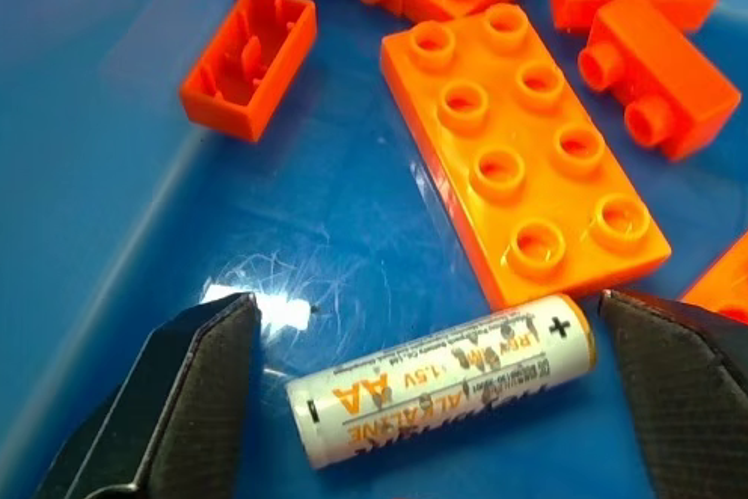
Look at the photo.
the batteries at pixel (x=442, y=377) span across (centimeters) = 1.3
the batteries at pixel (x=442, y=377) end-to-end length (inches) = 1.9
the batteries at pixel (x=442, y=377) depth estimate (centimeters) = 9.2
